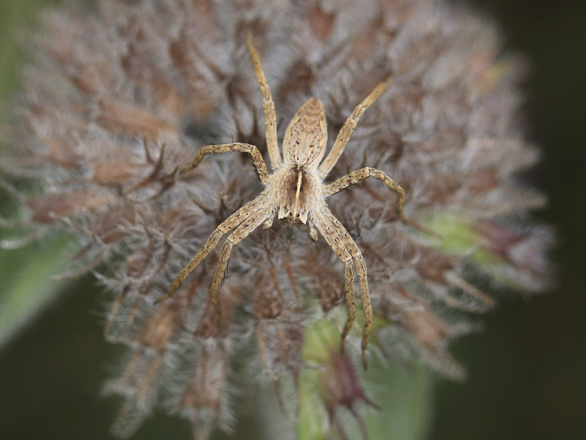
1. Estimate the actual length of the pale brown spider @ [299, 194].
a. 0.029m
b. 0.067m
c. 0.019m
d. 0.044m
c
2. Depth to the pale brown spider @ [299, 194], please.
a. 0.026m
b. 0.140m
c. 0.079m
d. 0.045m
d
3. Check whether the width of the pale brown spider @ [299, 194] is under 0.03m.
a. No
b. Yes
b
